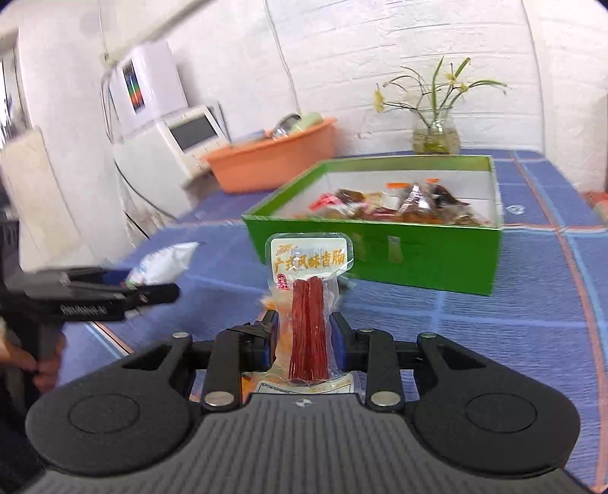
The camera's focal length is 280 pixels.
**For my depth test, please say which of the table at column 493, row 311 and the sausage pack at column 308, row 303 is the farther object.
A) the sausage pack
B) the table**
B)

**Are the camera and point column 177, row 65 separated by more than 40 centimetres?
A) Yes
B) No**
A)

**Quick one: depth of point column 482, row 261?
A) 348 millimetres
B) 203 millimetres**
B)

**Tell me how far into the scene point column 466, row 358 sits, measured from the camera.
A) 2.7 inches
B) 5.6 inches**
A)

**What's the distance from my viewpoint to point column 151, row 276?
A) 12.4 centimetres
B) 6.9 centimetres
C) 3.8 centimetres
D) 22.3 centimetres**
D)

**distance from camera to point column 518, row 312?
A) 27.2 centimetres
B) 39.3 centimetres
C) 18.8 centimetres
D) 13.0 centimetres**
C)

